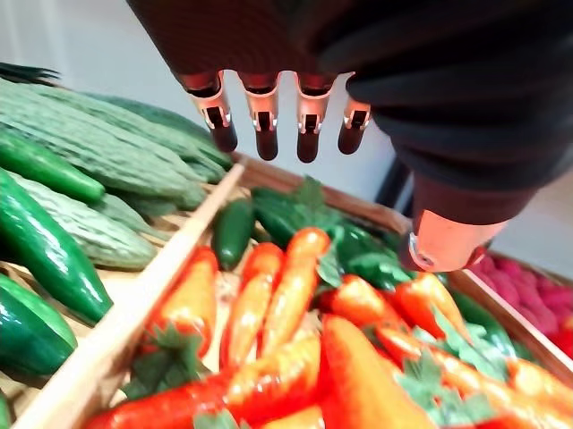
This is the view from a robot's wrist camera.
**Determine whether the wooden divider at pixel (135,313) is located at a distance greater than 0.25 metres from the camera. True or false?**
False

**At what distance from the camera does the spot at (310,138) appear in metres?**
0.160 metres

**The spot at (422,191) is how far from the wooden divider at pixel (135,313) in metres?**
0.132 metres

**Guess how far the spot at (193,51) is from the lens. Answer in metres.**
0.073 metres

**For the log: distance between the spot at (310,138) and the spot at (193,51) in metres?**
0.094 metres

**What's the depth to the spot at (33,109) in metres?**
0.214 metres

